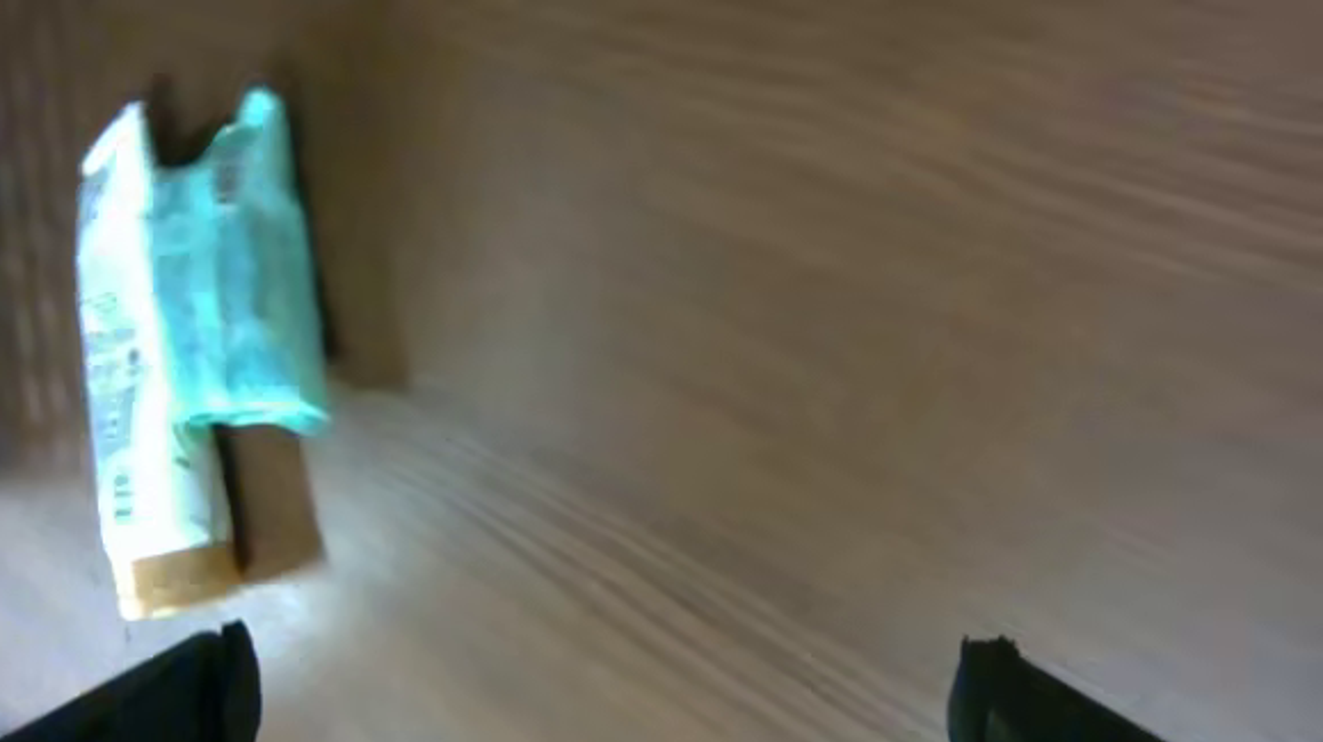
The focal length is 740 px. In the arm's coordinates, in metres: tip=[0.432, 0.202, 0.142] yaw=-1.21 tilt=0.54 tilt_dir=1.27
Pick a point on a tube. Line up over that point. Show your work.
Tube: at (122, 434)
Going straight down, the gripper lands at: (792, 479)
Gap right in the image ~ -0.268 m
Gap up in the image ~ 0.001 m
Image right, in the arm's axes = (cos(yaw), sin(yaw)) = (cos(-1.21), sin(-1.21)) = (0.353, -0.936)
Image up, in the arm's axes = (-sin(yaw), cos(yaw)) = (0.936, 0.353)
Move = gap right * image right + gap up * image up = -0.268 * (0.353, -0.936) + 0.001 * (0.936, 0.353) = (-0.094, 0.251) m
Goal = tip + move = (0.432, 0.202) + (-0.094, 0.251) = (0.338, 0.453) m
Distance to move = sqrt((-0.094)**2 + 0.251**2) = 0.268 m
Lined up before the move (within 0.02 m)? 0.268 >= 0.02, so no
